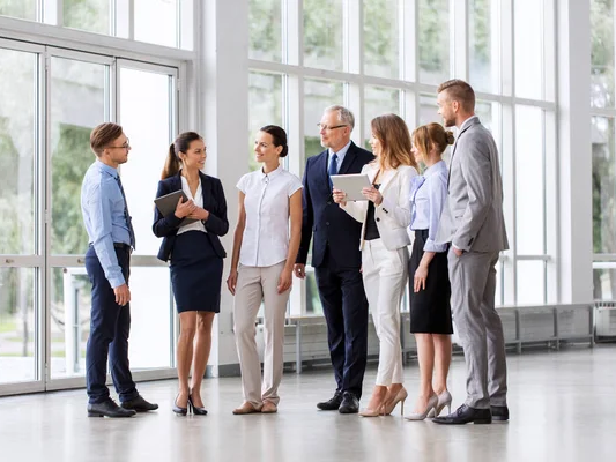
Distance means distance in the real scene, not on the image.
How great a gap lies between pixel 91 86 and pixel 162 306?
6.47ft

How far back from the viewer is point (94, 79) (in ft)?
40.6

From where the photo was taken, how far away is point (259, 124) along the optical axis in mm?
14594

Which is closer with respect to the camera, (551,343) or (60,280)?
(60,280)

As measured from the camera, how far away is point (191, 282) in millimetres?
8898

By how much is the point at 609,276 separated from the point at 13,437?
1365cm

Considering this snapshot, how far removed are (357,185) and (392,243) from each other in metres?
0.39

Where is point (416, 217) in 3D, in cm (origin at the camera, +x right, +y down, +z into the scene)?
(59, -7, 874)

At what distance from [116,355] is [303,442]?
2273mm

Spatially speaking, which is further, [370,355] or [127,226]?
[370,355]

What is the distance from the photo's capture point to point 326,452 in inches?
277

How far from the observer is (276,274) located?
9.01 meters

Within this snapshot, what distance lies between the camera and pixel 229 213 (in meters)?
13.4

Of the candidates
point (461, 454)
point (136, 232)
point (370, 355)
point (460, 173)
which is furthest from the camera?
point (370, 355)

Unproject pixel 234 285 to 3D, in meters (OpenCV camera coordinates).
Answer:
(-0.42, 0.31, 9.15)

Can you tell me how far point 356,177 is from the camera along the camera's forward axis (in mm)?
8499

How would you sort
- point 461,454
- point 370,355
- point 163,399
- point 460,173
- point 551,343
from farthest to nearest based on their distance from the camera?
point 551,343, point 370,355, point 163,399, point 460,173, point 461,454

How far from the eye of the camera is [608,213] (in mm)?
20568

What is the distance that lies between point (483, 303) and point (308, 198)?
58.0 inches

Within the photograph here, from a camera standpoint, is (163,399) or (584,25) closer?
(163,399)

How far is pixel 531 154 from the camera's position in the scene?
19450 mm

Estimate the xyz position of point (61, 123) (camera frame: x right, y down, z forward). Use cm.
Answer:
(-185, -81, 1196)

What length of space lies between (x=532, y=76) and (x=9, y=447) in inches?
515
